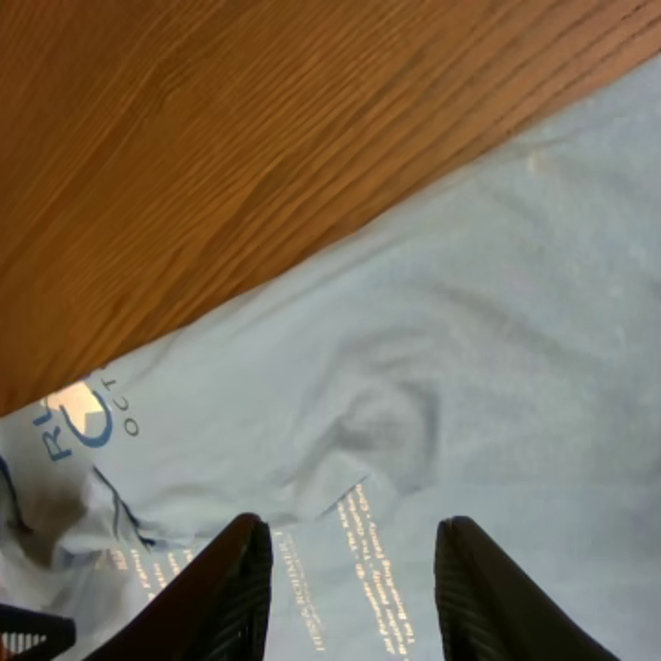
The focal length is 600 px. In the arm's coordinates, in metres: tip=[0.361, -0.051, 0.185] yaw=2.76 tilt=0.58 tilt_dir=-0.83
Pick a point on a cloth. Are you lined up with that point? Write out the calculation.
Cloth: at (599, 360)
Going straight down, the gripper lands at: (578, 339)
Error right in the image: about 0.010 m
Error up in the image: about -0.008 m
Image right, in the arm's axes = (cos(yaw), sin(yaw)) = (cos(2.76), sin(2.76)) = (-0.928, 0.372)
Image up, in the arm's axes = (-sin(yaw), cos(yaw)) = (-0.372, -0.928)
Move = error right * image right + error up * image up = 0.010 * (-0.928, 0.372) + (-0.008) * (-0.372, -0.928) = (-0.006, 0.011) m
Goal = tip + move = (0.361, -0.051) + (-0.006, 0.011) = (0.355, -0.040) m
Length of the move = sqrt((-0.006)^2 + 0.011^2) = 0.013 m
Lined up (within 0.02 m)? 0.013 < 0.02, so yes
